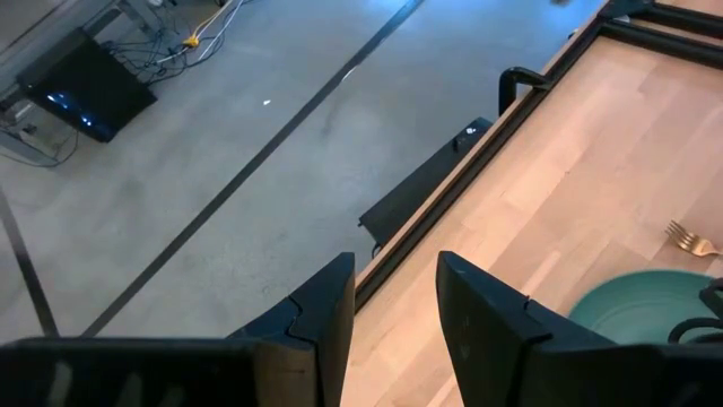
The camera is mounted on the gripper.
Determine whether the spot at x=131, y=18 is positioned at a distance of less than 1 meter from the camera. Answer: Nope.
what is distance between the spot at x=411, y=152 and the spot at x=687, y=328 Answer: Approximately 1.36 meters.
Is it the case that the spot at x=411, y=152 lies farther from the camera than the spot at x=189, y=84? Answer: Nope.
